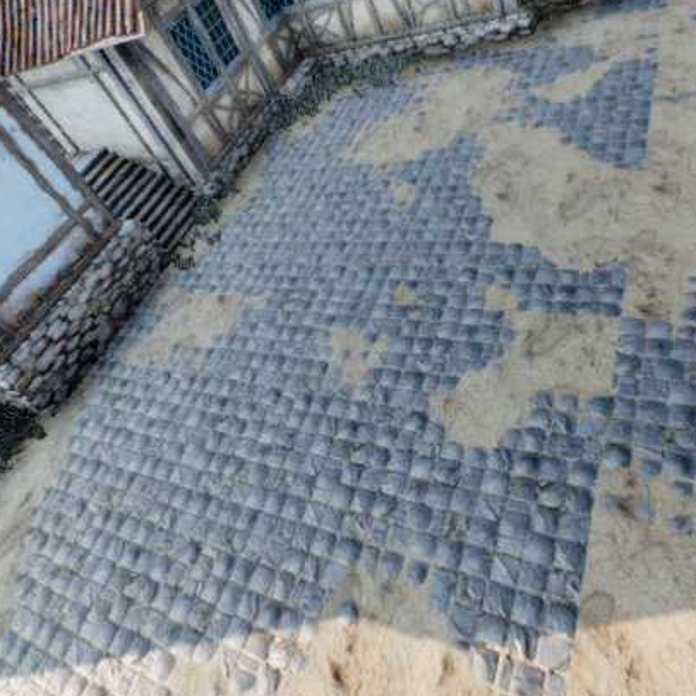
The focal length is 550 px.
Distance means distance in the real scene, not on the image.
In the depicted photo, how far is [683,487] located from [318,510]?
3406 millimetres

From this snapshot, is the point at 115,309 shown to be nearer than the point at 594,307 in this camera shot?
No

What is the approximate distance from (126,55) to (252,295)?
4572mm

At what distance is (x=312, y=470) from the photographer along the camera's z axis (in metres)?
6.15

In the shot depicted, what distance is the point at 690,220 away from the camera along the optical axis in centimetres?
628

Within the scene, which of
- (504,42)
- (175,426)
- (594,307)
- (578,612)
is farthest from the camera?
(504,42)

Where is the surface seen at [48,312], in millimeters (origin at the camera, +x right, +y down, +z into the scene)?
(-4546, -555, 8450)

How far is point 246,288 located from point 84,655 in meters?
5.09

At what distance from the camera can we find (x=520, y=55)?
998cm

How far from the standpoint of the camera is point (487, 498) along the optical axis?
5.23 metres

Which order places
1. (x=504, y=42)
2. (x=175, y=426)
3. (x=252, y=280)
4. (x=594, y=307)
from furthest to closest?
1. (x=504, y=42)
2. (x=252, y=280)
3. (x=175, y=426)
4. (x=594, y=307)

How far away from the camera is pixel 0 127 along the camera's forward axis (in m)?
7.62

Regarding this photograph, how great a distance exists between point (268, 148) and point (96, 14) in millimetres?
4049

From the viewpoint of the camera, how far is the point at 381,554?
5.29 m

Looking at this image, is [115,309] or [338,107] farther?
[338,107]

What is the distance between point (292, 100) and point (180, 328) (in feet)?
20.9

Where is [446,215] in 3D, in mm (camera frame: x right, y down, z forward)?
(1461, -1971, 7959)

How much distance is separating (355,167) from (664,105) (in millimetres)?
4882

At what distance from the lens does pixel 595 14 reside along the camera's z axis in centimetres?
990

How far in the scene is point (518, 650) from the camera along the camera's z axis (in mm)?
4415

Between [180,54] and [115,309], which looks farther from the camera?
[180,54]

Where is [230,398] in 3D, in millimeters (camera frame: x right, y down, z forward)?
(-1539, 650, 7321)

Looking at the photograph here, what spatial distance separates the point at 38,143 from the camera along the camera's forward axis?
8.07 metres
